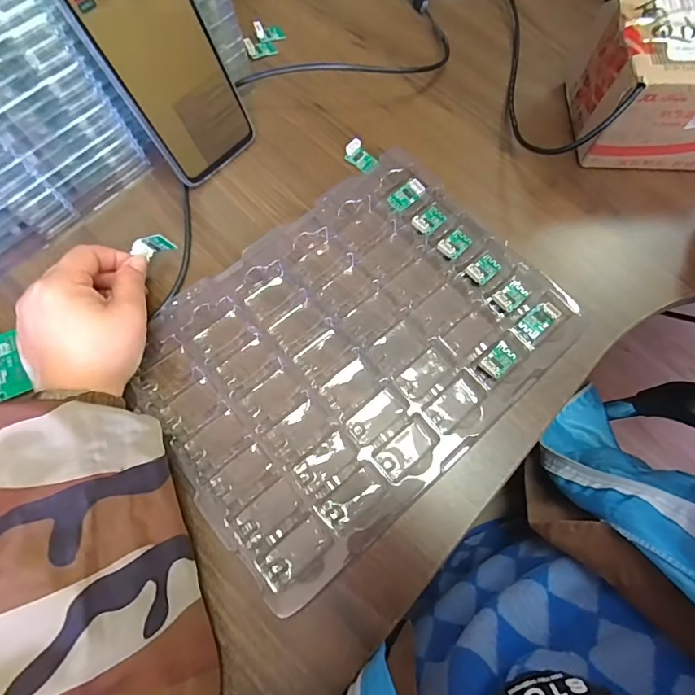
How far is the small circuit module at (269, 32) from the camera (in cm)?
44.7
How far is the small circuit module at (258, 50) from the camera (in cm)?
43.6
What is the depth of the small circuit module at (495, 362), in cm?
33.2
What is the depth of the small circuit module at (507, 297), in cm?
35.1
